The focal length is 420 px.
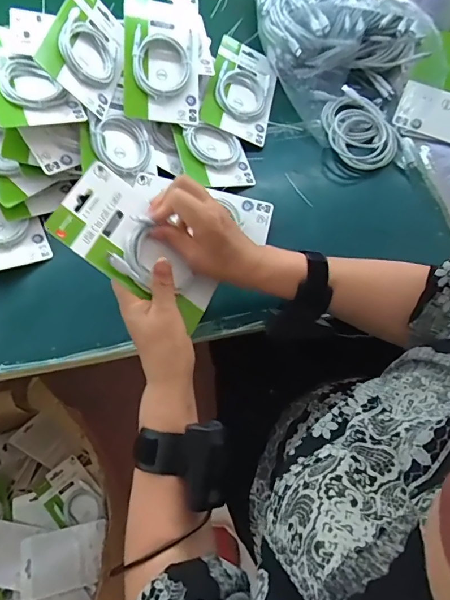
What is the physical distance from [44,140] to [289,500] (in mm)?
475

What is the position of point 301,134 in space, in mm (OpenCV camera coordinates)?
(114, -248, 624)

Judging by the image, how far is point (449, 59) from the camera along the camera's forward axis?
0.62m

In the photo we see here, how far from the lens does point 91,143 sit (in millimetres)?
522

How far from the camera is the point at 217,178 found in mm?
571

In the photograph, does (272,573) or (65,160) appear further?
(65,160)

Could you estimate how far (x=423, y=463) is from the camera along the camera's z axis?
25.1 centimetres

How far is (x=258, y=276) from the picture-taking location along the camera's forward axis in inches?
16.85

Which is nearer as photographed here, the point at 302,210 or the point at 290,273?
the point at 290,273

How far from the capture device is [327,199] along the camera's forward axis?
1.910ft

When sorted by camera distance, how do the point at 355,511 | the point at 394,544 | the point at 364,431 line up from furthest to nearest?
1. the point at 364,431
2. the point at 355,511
3. the point at 394,544

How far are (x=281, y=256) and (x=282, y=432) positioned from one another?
224mm

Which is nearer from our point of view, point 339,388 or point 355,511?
point 355,511

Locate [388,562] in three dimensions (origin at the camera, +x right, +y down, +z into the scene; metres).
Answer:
(0.085, 0.136, 0.228)

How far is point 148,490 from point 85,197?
0.28 m

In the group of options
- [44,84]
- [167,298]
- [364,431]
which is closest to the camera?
[364,431]

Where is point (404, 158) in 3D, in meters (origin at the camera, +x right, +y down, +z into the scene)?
(0.250, -0.199, 0.590)

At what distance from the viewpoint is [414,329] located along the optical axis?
1.342 feet

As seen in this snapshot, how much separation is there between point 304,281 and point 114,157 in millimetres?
303

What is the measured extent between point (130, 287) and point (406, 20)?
540mm

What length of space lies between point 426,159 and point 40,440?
0.94 metres

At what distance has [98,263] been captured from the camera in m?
0.40

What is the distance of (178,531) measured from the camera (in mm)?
357
